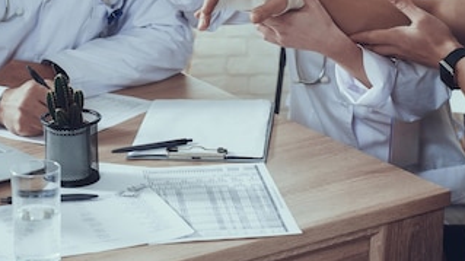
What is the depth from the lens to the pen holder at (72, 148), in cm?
187.1
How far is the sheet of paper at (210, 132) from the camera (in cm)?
217.4
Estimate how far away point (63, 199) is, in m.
1.817
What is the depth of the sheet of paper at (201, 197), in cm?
184.1
